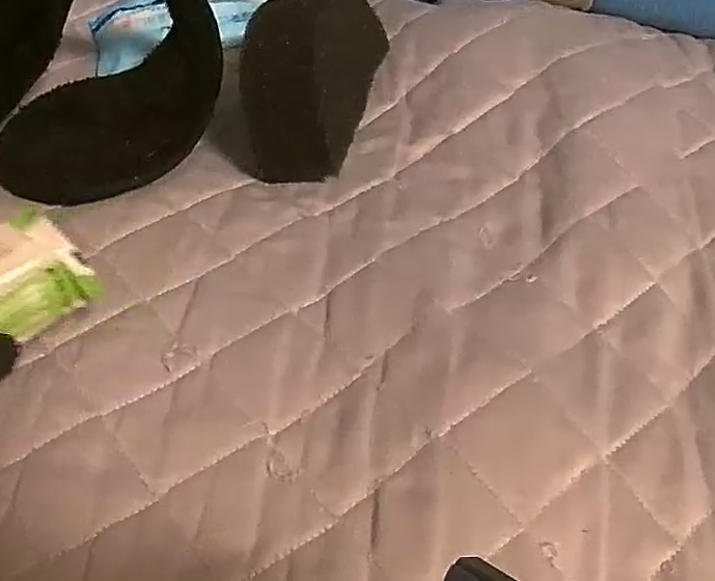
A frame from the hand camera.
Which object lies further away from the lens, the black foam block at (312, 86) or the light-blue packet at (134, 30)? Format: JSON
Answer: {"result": "light-blue packet"}
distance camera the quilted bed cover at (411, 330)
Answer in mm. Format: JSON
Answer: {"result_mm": 318}
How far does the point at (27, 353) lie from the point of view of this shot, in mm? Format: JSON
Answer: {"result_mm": 306}
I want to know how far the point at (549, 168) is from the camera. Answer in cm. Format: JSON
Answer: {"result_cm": 38.5}
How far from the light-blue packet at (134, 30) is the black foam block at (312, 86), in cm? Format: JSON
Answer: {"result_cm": 17.2}
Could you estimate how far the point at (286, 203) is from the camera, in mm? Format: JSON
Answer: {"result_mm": 374}
